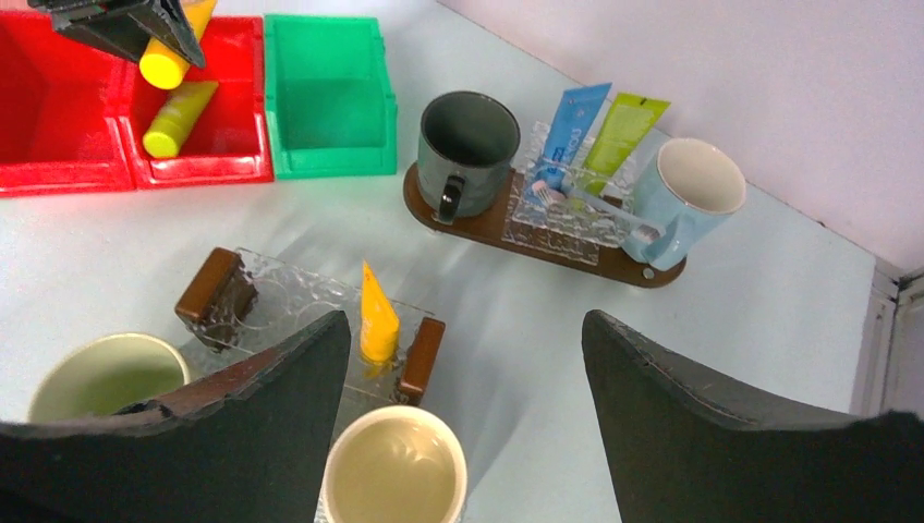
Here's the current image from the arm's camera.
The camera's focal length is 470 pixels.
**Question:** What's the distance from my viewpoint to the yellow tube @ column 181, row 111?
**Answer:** I'd say 0.451 m.

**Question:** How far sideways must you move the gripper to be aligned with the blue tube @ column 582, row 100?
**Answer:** It's 0.093 m to the right.

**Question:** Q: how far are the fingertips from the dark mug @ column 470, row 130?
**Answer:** It measures 0.343 m.

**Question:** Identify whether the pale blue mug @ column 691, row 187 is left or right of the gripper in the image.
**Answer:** I'd say right.

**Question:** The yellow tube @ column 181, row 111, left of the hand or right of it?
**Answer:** Hmm, left.

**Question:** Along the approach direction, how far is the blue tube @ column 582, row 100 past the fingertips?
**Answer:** Approximately 0.254 m.

